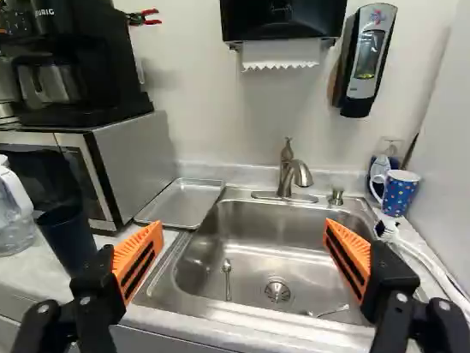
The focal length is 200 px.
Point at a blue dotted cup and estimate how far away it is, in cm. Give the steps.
Position in the image: (400, 182)
Endpoints: (385, 213), (398, 170)
Apparent size = √((398 − 385)² + (213 − 170)²) = 45 px
Actual size ≈ 14.8 cm
Distance = focal length × actual size ÷ apparent size = 200 × 14.8 ÷ 45 = 65.8 cm
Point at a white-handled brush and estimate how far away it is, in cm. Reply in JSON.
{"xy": [386, 230], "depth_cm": 56.2}
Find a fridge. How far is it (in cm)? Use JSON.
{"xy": [459, 209], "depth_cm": 47.6}
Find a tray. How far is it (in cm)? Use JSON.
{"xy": [183, 205], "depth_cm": 74.8}
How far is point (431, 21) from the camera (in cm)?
56.5
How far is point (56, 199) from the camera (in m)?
0.577
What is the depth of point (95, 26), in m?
0.502
